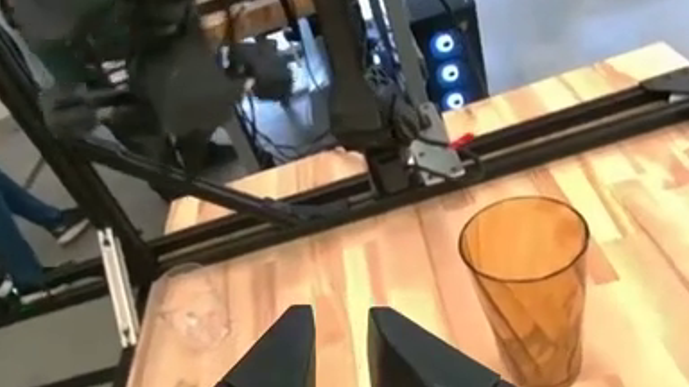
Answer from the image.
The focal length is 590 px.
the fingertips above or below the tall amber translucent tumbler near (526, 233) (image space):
Below.
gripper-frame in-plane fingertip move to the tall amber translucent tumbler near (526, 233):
Right by 17 cm, down by 11 cm.
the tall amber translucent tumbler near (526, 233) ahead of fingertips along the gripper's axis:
34 cm.
